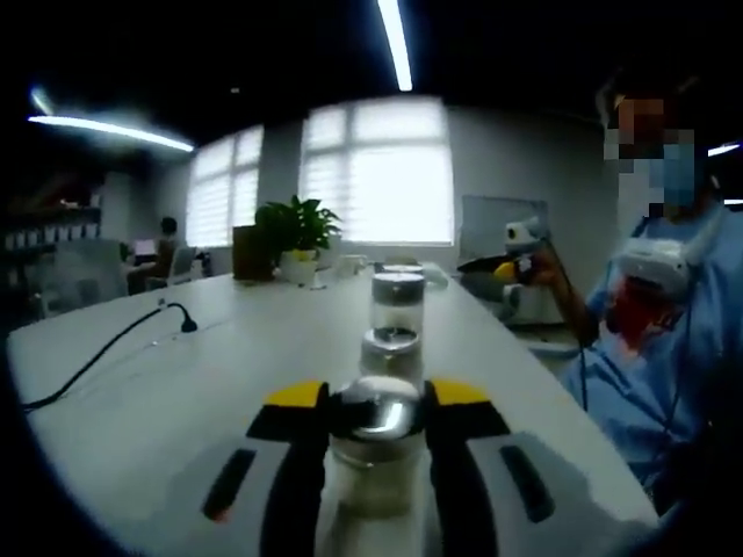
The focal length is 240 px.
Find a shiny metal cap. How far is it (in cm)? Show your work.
Position in the image: (392, 289)
Endpoints: (373, 289), (424, 289)
Size in the image = 424 - 373 = 51 px
Actual size: about 5.1 cm
Depth = focal length * actual size / size in the image = 240 * 5.1 / 51 = 24.0 cm
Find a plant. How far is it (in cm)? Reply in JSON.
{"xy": [297, 225], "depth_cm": 95.0}
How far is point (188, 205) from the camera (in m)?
3.184
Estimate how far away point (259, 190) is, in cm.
281.4
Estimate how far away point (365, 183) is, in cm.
255.5
